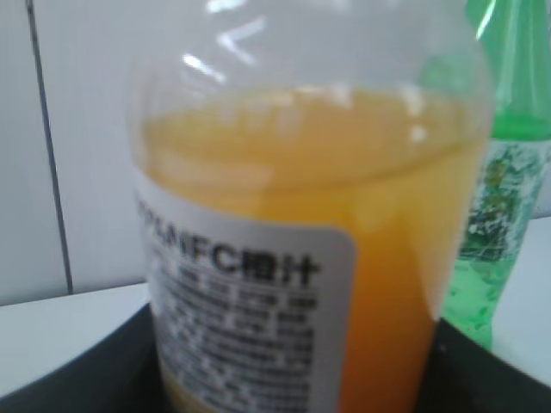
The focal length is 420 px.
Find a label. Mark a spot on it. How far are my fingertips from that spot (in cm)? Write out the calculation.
Where the fingertips would meet: at (286, 308), depth: about 12.0 cm
Label: at (515, 165), depth: about 18.8 cm
Ahead = object depth - fingertip depth = 18.8 - 12.0 = 6.8 cm
Right of the fingertips: about 10.2 cm
Down from the fingertips: about -4.5 cm
Distance = sqrt(ahead^2 + right^2 + down^2) = sqrt(6.8^2 + 10.2^2 + (-4.5)^2) = 13.1 cm
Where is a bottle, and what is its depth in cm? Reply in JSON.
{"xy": [529, 109], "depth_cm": 19.0}
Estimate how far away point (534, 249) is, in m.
0.43
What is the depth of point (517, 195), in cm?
19.3
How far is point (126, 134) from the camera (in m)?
0.29
